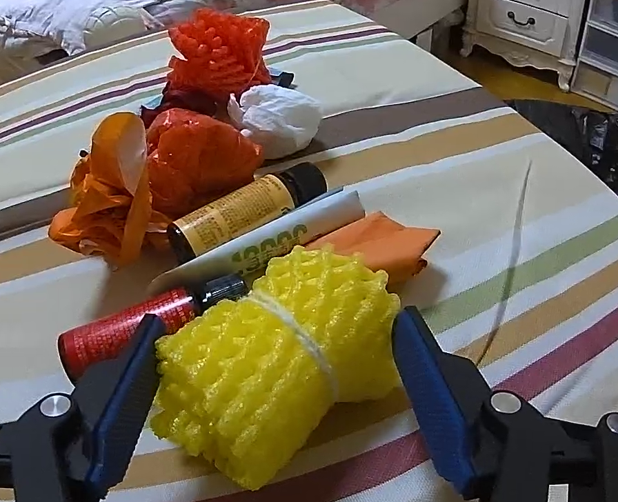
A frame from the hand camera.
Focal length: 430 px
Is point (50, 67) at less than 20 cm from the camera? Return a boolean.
False
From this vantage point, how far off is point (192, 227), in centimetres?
~16 cm.
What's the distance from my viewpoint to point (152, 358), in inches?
~4 in.
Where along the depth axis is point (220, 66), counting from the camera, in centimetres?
~21 cm.
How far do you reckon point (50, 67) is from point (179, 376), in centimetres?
~41 cm.
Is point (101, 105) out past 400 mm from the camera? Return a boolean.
False
